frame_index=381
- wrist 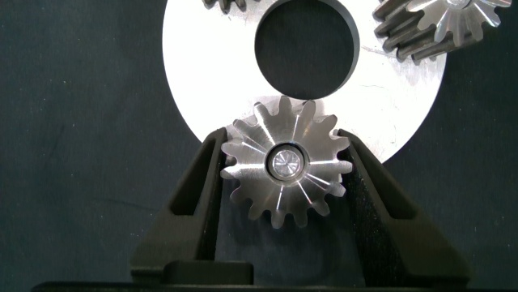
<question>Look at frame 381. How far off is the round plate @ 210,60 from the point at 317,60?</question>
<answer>about 5.4 centimeters</answer>
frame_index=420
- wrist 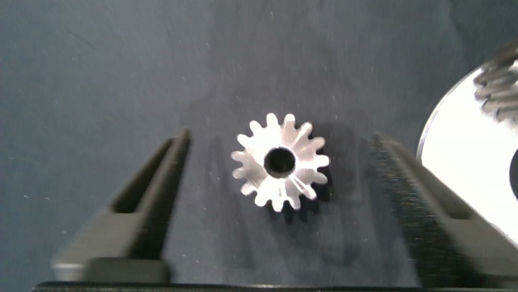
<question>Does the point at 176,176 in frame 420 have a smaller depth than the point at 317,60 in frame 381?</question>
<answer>yes</answer>
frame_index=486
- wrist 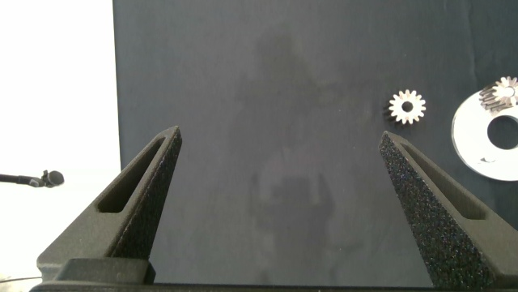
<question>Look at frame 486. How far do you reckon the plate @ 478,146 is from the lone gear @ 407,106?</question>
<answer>about 11.8 centimeters</answer>
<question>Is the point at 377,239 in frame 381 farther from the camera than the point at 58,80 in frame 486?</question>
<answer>no</answer>
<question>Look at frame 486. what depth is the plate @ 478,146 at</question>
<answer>about 38.9 centimeters</answer>
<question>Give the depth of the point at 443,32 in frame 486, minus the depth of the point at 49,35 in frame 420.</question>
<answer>23.0 centimeters</answer>
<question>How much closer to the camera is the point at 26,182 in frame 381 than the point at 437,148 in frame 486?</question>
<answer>26.7 centimeters</answer>
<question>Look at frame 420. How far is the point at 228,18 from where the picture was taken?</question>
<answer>about 17.0 centimeters</answer>
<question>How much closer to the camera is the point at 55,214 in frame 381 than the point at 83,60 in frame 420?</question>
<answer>4.6 centimeters</answer>
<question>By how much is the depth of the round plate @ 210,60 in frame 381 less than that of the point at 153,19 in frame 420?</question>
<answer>5.0 centimeters</answer>
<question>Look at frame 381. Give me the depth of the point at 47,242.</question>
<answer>about 13.9 centimeters</answer>
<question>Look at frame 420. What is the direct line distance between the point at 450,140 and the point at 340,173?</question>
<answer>about 6.4 centimeters</answer>
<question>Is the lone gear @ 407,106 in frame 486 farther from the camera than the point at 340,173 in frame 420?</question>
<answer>yes</answer>
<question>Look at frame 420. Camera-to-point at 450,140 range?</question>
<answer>about 14.9 centimeters</answer>
